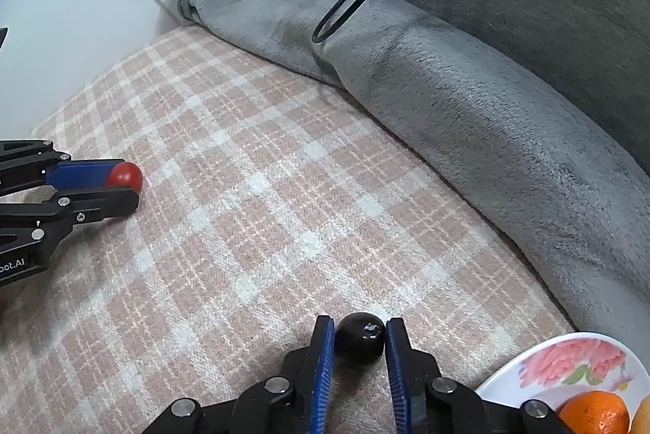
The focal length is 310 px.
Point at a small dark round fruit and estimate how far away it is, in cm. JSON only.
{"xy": [359, 346], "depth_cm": 11.8}
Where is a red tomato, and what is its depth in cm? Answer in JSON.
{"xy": [125, 176], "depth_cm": 14.0}
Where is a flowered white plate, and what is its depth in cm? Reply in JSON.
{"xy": [542, 363], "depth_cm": 10.8}
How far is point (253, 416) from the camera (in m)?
0.06
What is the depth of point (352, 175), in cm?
17.2
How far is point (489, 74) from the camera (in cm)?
12.9
